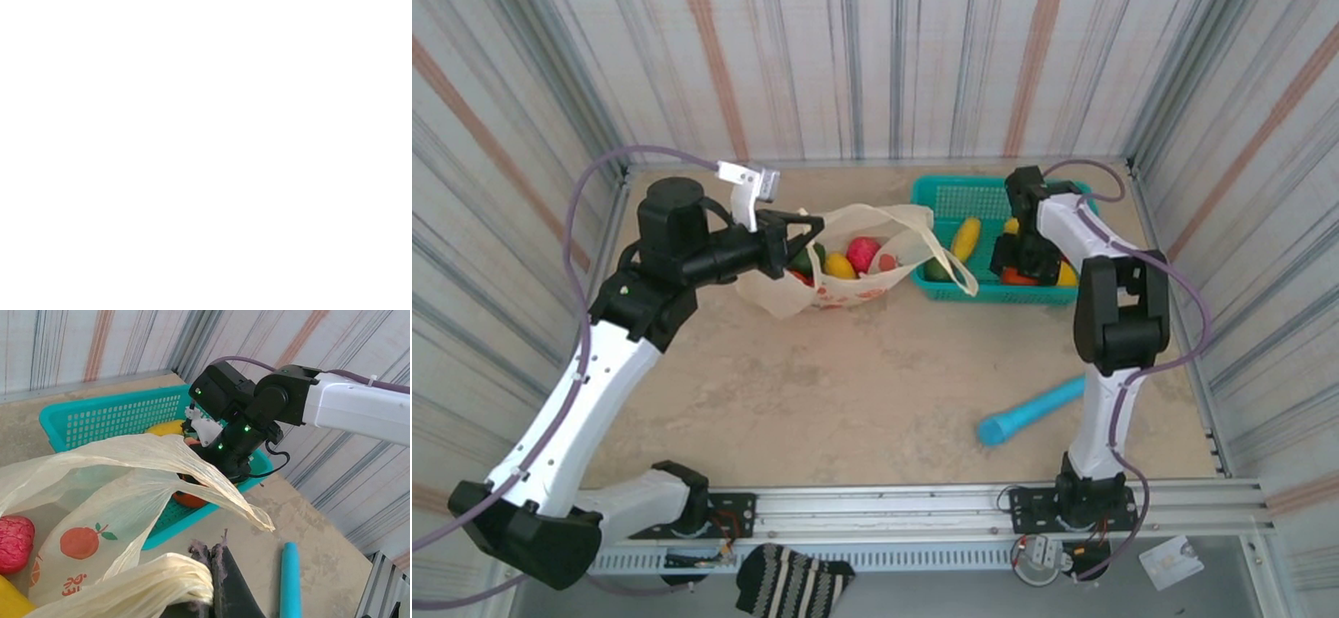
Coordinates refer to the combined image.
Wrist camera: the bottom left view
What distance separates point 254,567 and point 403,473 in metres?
0.402

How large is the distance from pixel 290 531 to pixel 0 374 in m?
0.643

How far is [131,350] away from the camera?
0.763 metres

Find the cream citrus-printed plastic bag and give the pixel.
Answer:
(88, 493)

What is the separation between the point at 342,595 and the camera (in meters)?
0.625

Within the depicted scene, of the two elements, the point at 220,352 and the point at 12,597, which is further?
the point at 220,352

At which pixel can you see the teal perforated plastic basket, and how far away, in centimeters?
(104, 416), 54.2 centimeters

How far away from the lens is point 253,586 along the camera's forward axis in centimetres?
54.6

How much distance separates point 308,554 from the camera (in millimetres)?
659

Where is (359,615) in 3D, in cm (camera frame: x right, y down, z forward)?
(29.4, 28.9, 60.8)

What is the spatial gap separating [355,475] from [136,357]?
2.013 feet

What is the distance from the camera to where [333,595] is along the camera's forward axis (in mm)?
613

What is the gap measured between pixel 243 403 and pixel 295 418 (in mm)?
75

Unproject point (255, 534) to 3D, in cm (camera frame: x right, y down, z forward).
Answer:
(10.0, 13.7, 62.7)

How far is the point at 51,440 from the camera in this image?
0.427 metres

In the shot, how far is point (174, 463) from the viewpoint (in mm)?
257

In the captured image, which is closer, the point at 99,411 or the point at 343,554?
the point at 99,411

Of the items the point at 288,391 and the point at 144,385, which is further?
the point at 144,385

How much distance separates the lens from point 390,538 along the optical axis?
75.1 cm
